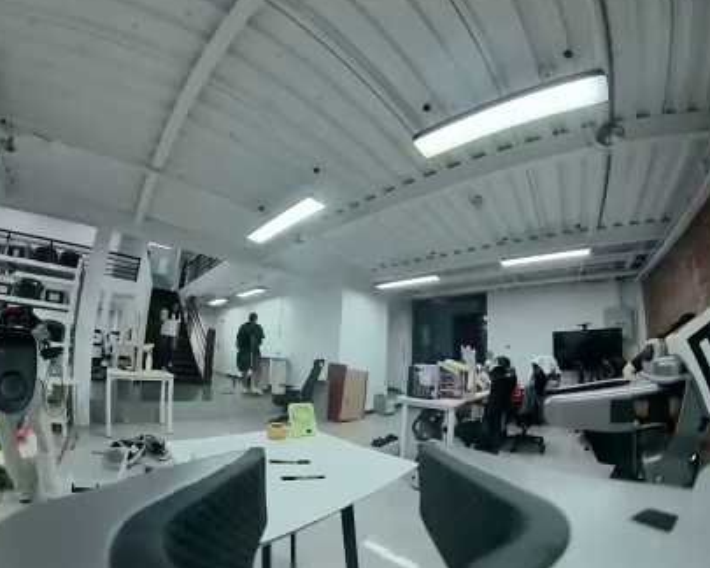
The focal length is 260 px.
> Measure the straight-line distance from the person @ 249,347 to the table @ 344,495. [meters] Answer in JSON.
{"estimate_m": 4.29}
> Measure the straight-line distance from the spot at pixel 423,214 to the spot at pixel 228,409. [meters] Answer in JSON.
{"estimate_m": 3.99}
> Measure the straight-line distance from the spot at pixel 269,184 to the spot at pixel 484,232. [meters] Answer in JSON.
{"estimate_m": 2.77}
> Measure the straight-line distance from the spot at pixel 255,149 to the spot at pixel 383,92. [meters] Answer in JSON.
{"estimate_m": 1.17}
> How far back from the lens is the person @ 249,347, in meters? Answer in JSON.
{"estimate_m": 4.41}
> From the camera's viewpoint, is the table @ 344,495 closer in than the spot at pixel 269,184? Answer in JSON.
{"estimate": true}
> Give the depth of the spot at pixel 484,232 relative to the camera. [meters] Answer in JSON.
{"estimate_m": 3.45}
